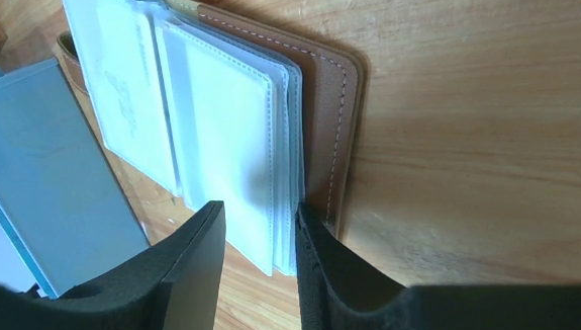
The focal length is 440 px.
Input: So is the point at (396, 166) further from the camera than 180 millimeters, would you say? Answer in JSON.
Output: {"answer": false}
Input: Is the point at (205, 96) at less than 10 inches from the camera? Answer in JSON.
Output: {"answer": true}
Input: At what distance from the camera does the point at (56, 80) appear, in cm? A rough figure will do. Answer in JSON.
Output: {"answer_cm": 28}
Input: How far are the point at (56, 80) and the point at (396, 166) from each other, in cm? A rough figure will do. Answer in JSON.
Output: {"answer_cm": 25}
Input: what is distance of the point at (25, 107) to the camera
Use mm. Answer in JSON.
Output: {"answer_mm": 264}
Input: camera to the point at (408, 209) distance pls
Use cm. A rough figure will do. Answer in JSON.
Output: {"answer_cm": 12}
